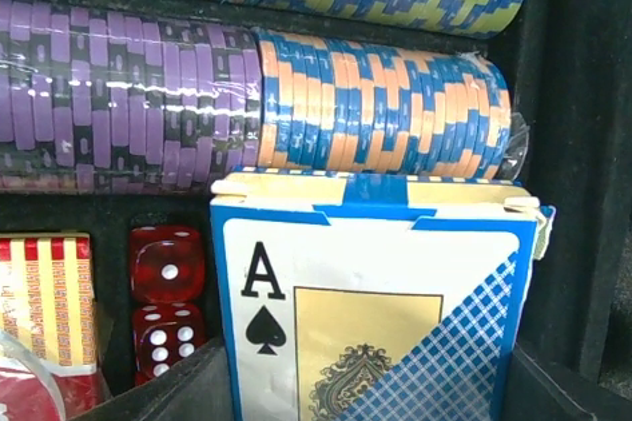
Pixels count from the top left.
What depth would a depth sensor at the camera report for the red dice at (165, 247)?
1. 53.4 centimetres
2. 27.9 centimetres
3. 14.6 centimetres
4. 102.2 centimetres
=> 3
Does the red dice at (165, 247) sit on the left-hand side of the gripper in this picture?
1. Yes
2. No
=> 1
